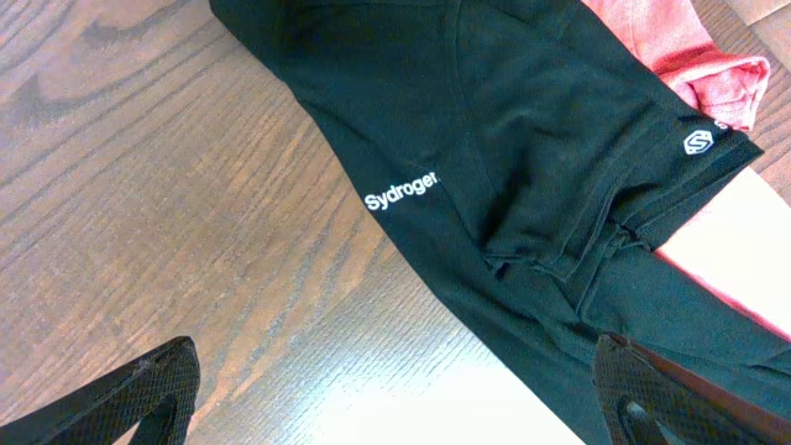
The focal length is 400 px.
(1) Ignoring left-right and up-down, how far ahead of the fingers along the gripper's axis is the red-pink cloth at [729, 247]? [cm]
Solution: 19.7
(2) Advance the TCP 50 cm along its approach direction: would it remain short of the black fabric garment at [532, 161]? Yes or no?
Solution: no
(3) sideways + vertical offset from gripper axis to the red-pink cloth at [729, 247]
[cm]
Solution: 25.6 to the right and 7.3 down
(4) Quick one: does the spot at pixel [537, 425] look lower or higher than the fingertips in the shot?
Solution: lower
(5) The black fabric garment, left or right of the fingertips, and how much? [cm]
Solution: 10.1 to the right
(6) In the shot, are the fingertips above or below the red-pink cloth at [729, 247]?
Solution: below
